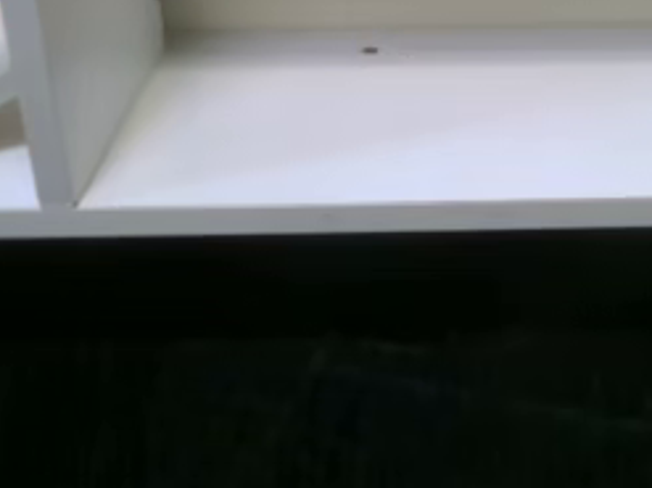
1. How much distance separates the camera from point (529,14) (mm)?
481 mm
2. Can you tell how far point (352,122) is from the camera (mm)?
375 mm
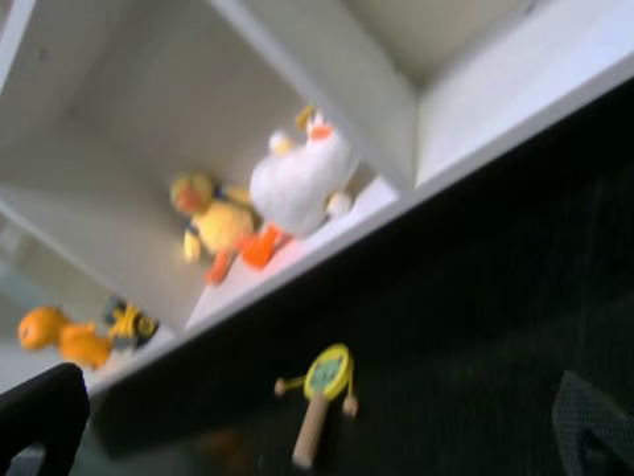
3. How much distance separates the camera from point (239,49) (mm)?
439 mm
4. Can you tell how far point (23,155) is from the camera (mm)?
434 mm
